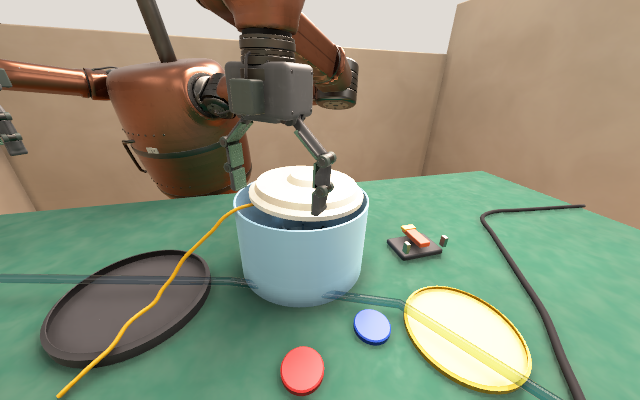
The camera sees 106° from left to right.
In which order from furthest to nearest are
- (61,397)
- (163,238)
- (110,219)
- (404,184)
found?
(404,184), (110,219), (163,238), (61,397)

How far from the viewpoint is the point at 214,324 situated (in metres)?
0.397

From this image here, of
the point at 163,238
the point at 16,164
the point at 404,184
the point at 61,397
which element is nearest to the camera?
the point at 61,397

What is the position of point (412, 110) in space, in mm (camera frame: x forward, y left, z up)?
(2227, -853, 825)

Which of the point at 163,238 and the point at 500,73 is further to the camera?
the point at 500,73

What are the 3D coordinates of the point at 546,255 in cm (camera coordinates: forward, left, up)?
(58.1, -54.5, -13.4)

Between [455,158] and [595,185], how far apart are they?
3.066 feet

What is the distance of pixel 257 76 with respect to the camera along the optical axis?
0.869ft

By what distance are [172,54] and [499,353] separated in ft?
3.691

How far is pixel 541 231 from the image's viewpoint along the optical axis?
2.225 ft

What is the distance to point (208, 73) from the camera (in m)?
0.757

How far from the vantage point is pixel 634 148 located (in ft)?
3.728

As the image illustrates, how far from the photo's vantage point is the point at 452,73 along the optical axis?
6.776 feet

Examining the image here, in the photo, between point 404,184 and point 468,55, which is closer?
point 404,184

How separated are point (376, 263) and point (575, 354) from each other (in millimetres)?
327

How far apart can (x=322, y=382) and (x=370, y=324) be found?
0.113 metres

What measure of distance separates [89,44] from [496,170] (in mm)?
2793

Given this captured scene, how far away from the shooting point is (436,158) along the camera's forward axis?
234.2 cm

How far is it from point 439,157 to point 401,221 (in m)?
1.890

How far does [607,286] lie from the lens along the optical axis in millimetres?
494

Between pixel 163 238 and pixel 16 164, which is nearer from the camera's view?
pixel 163 238

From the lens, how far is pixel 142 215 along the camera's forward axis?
706 millimetres

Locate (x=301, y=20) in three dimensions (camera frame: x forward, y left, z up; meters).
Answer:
(0.368, 0.028, 0.273)
